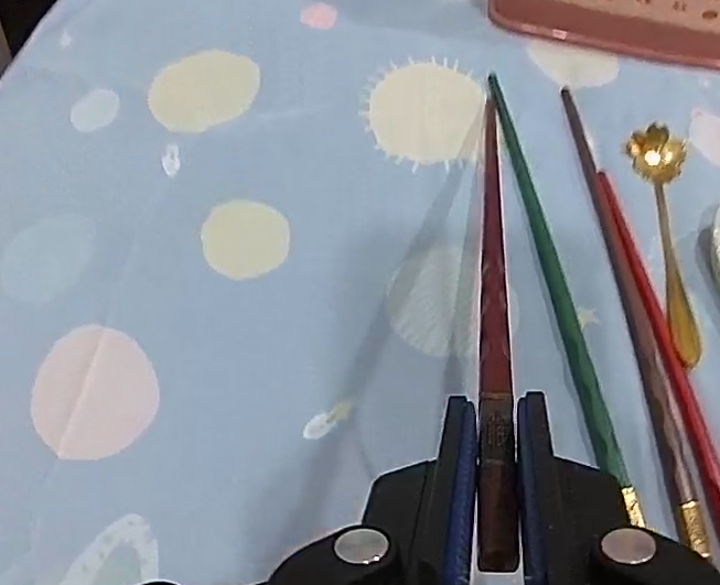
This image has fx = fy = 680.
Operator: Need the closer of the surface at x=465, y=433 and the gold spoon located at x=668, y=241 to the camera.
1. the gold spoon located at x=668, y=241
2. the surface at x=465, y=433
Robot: 2
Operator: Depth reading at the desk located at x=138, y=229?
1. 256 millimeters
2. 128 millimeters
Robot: 1
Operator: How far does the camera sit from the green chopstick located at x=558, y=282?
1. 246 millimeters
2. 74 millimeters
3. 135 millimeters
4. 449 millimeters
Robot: 1
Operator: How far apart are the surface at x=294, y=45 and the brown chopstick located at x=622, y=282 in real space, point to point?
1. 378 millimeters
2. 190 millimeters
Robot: 2
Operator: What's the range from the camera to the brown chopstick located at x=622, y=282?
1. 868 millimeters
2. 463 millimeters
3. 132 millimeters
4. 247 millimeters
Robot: 4
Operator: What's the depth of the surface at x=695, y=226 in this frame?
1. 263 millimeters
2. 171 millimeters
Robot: 1
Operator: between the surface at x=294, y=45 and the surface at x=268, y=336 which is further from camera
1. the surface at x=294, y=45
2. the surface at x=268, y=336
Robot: 1
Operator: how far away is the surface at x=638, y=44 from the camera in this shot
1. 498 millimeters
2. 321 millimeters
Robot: 2
